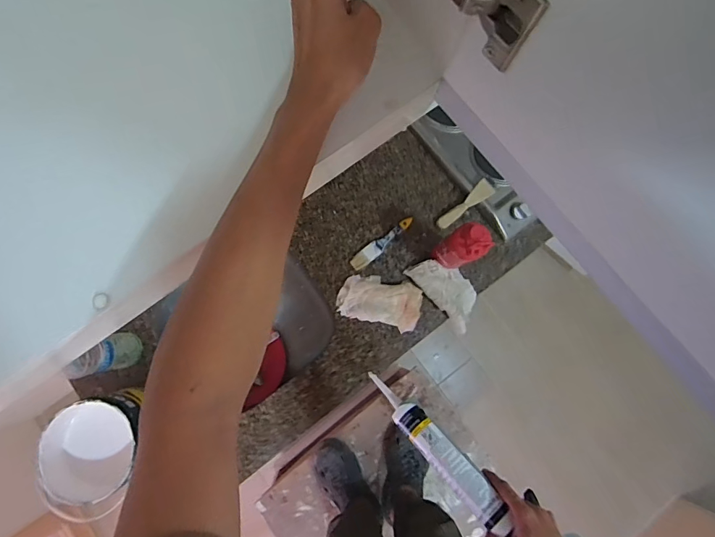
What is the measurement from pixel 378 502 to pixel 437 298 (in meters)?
0.645

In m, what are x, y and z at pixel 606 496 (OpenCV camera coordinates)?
(0.969, 0.883, 1.769)

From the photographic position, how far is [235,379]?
291 millimetres

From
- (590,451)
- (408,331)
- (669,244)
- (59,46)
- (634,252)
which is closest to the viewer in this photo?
(669,244)

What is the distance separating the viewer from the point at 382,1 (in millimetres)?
362

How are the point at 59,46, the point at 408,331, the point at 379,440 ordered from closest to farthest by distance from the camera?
the point at 59,46
the point at 408,331
the point at 379,440

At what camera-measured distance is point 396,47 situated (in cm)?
37.4

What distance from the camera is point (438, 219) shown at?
1.074 metres

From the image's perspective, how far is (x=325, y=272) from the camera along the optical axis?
102.0 cm

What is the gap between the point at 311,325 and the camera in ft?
3.971

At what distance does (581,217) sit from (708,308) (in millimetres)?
97

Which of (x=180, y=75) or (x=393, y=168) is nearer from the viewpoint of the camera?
(x=180, y=75)

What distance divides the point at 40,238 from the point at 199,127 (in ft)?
0.793

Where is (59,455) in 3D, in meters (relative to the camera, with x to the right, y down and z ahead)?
(-0.554, 0.346, 0.760)

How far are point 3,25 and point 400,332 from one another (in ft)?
2.857

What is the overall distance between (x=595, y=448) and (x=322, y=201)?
1586 millimetres

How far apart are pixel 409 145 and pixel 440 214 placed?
0.203 m

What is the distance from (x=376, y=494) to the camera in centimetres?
124.3

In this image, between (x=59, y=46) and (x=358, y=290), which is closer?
(x=59, y=46)

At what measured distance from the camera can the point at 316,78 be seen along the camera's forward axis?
0.303 meters

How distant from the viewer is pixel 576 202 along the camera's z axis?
32.9 centimetres

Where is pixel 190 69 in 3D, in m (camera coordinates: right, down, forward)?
(-0.216, -0.256, 0.505)
